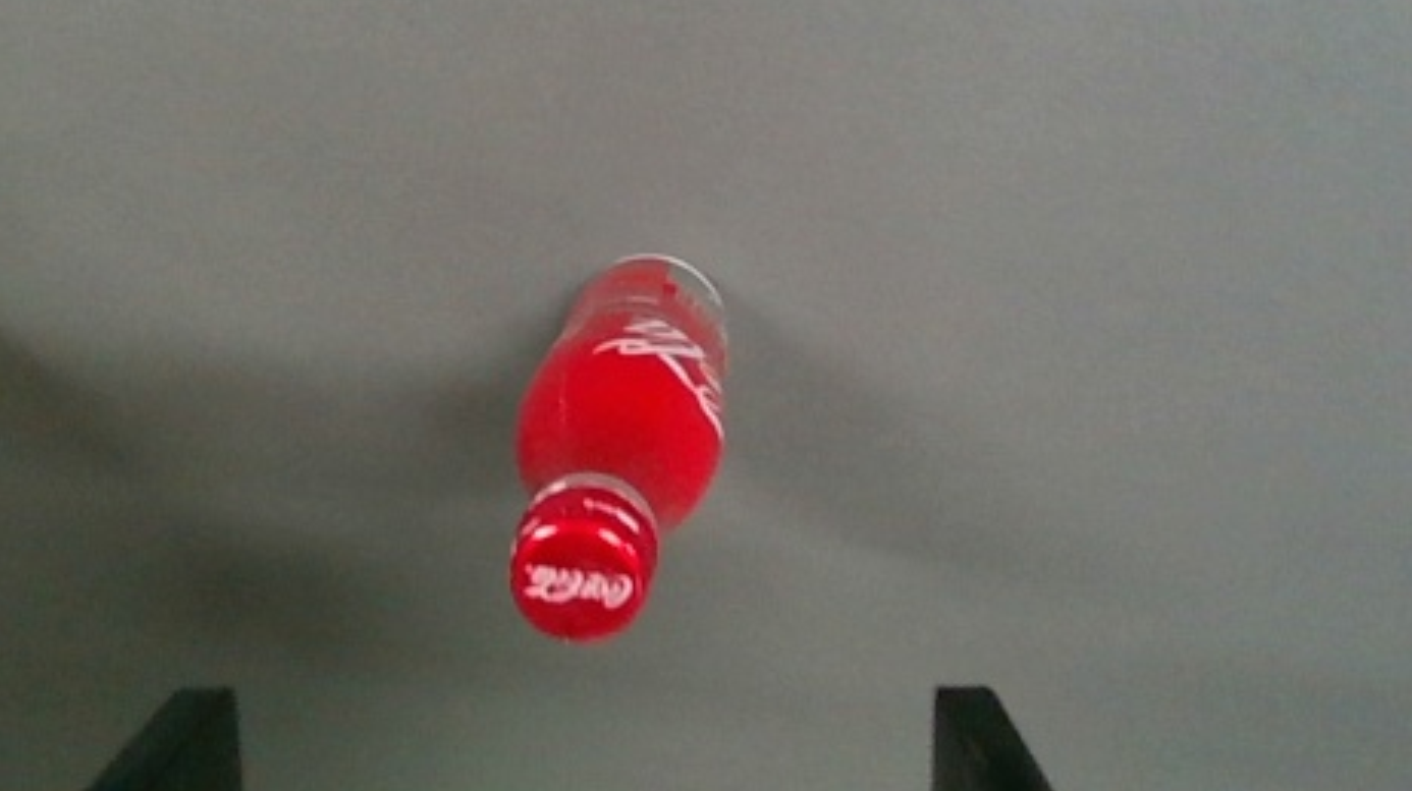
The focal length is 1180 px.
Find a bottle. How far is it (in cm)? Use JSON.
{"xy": [621, 404], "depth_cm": 27.3}
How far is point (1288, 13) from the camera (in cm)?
36.5
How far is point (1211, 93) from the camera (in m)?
0.37
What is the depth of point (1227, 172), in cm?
37.8
